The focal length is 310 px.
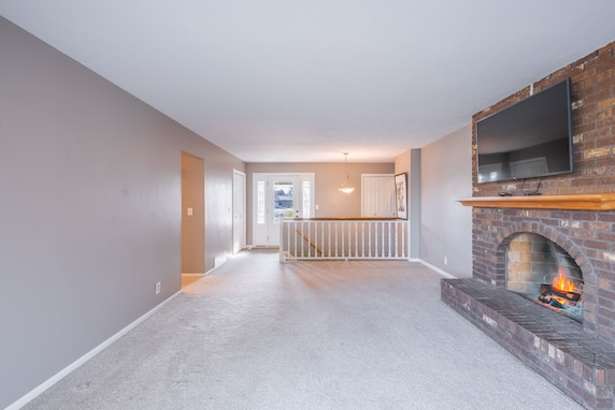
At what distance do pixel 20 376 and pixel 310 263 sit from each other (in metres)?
4.77

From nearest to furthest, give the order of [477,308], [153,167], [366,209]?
[477,308]
[153,167]
[366,209]

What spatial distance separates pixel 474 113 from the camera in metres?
3.86

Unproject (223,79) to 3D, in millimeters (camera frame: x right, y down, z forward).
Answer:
(-747, -1117, 2814)

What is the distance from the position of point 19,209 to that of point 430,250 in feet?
18.5

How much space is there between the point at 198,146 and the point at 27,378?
3642 mm

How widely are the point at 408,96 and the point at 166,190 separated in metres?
3.09

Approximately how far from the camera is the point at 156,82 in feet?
9.52

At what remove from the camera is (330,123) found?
4.33 meters

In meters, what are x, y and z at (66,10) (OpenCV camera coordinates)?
(-1.38, -1.12, 1.85)

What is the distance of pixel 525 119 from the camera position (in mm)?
2847

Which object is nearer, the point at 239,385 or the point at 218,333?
the point at 239,385

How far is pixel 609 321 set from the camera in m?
2.10

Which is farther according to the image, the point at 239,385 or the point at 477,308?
the point at 477,308

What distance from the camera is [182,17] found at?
1888mm

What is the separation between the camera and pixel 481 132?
3.58 meters

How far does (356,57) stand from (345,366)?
238 centimetres

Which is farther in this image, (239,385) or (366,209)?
(366,209)

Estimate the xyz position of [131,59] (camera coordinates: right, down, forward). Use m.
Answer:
(-1.35, -1.12, 2.46)

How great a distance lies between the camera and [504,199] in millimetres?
2846

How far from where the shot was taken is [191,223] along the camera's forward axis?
5316 mm

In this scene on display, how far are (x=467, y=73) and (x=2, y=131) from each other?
132 inches

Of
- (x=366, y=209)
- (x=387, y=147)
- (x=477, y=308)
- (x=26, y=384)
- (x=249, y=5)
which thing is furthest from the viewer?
(x=366, y=209)
